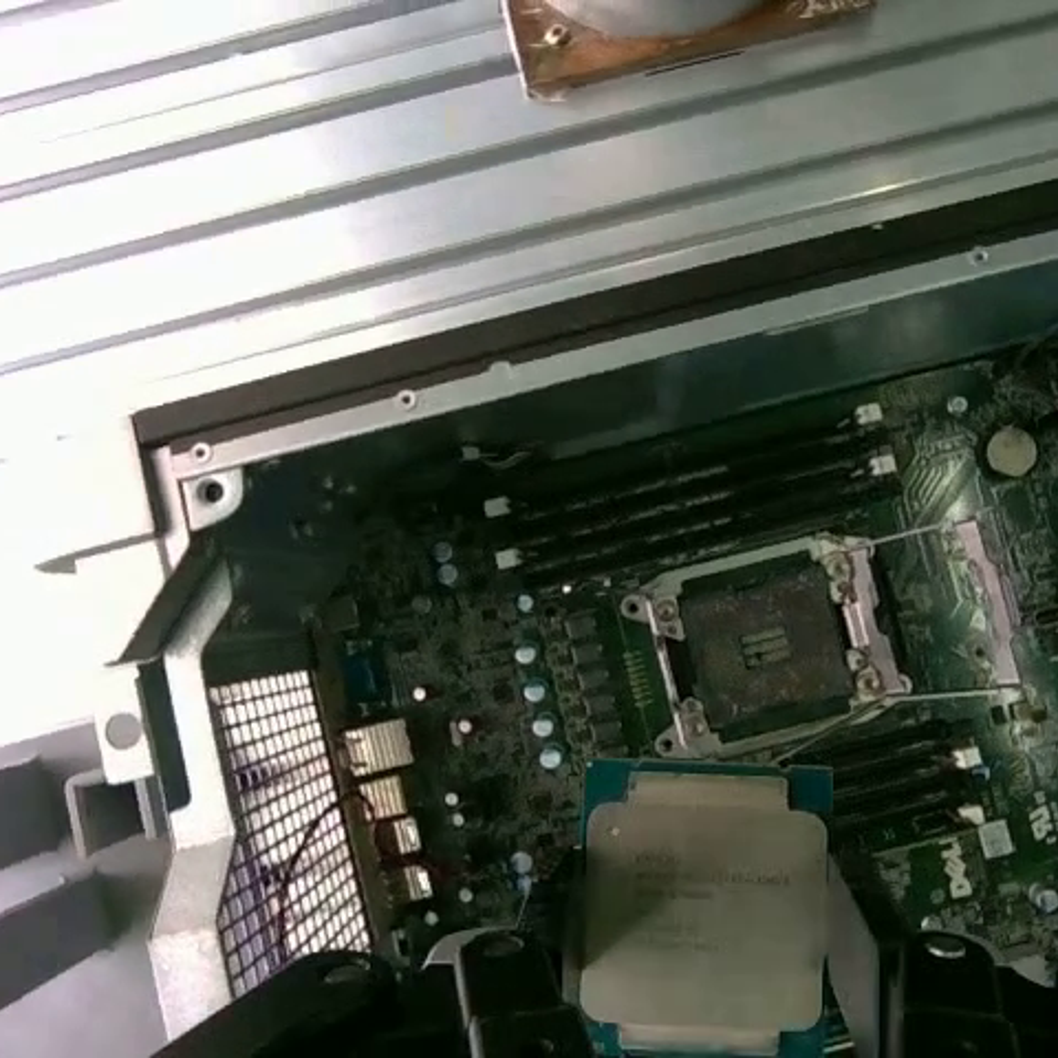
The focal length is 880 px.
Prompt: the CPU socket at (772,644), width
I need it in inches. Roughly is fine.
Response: About 3 in

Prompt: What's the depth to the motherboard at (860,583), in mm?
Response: About 336 mm

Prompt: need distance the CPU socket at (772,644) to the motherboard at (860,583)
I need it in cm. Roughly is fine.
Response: About 4 cm

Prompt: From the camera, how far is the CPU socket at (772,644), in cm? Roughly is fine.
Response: About 34 cm

